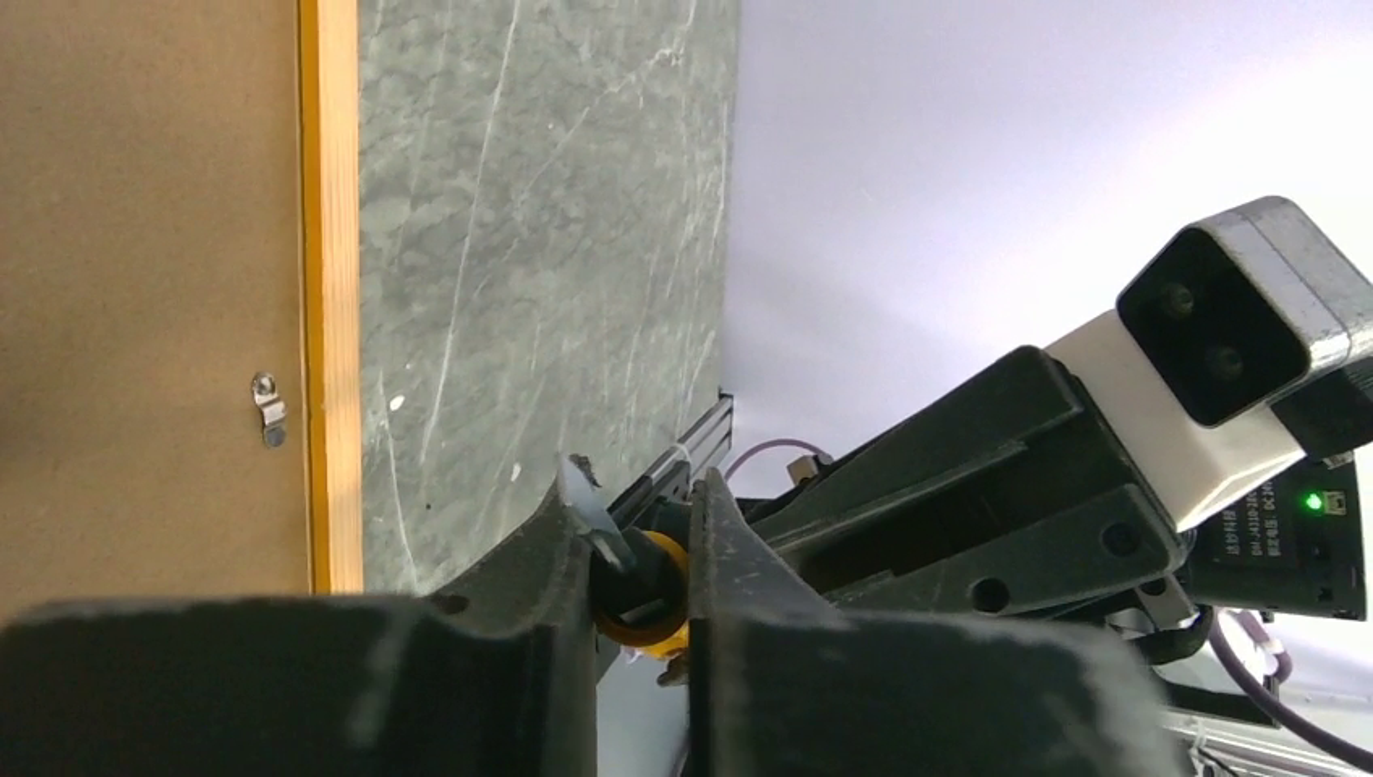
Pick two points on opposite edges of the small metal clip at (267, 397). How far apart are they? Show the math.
Real size ≈ 2.3 cm
Endpoints: (261, 372), (280, 444)
Size in the image = √((280 - 261)² + (444 - 372)²) = 74 px
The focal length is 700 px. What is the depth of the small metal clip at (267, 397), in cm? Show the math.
Depth = focal length × real size / size in the image = 700 × 2.3 / 74 = 21.8 cm
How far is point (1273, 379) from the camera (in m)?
0.151
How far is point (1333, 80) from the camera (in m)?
0.596
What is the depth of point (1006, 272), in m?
0.710
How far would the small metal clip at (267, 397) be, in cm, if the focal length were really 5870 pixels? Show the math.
Depth = focal length × real size / size in the image = 5870 × 2.3 / 74 = 182.4 cm
